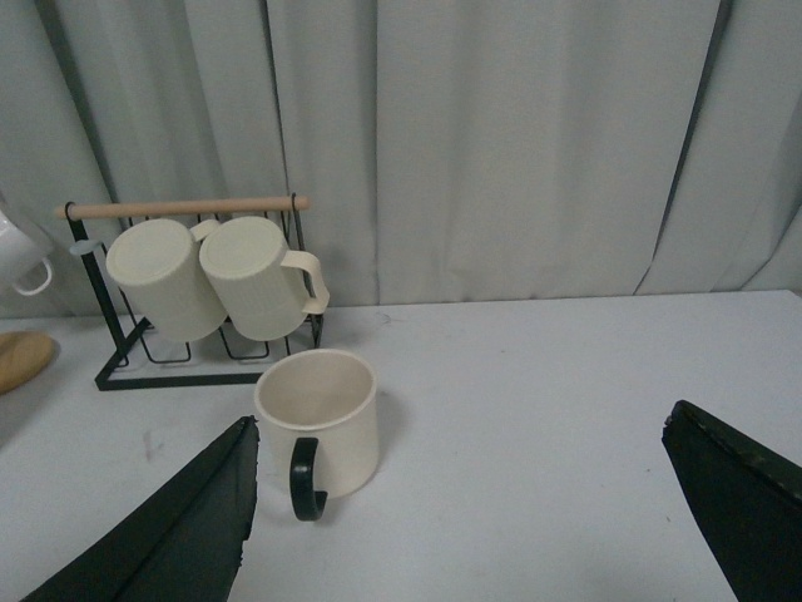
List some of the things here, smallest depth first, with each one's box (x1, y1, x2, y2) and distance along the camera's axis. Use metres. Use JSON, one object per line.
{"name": "white mug", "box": [107, 218, 227, 342], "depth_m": 0.424}
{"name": "white mug", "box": [199, 216, 330, 341], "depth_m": 0.440}
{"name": "white mug", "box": [254, 349, 380, 520], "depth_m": 0.457}
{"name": "white mug", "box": [0, 196, 53, 296], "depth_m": 0.493}
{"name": "black mug rack", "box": [56, 193, 323, 391], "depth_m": 0.495}
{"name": "grey curtain", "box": [0, 0, 802, 316], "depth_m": 0.521}
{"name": "wooden coaster", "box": [0, 331, 55, 395], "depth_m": 0.561}

